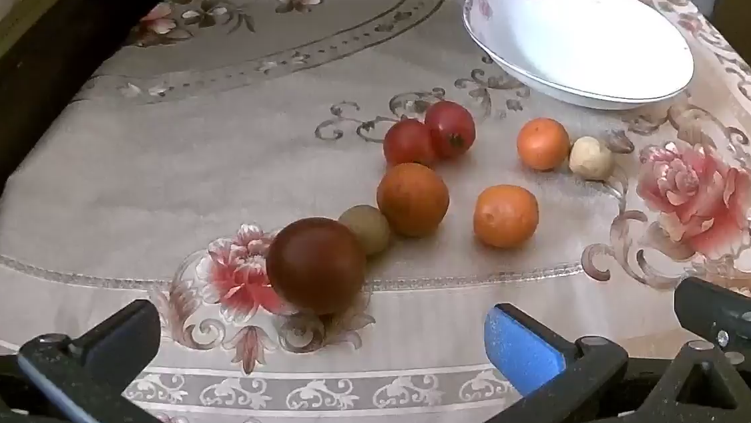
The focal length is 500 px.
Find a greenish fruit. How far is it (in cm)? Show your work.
Location: (366, 228)
Endpoints: (351, 207), (386, 248)
Size in the image = √((386 - 351)² + (248 - 207)²) = 54 px
Actual size ≈ 2.4 cm
Distance = focal length · actual size / size in the image = 500 · 2.4 / 54 = 22.2 cm
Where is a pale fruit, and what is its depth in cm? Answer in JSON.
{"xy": [590, 158], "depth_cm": 23.1}
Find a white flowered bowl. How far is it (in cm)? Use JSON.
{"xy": [645, 75], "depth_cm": 28.9}
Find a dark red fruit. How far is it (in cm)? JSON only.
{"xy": [316, 265], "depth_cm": 18.8}
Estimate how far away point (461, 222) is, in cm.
23.5
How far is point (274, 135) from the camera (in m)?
0.286
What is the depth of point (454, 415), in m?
0.171
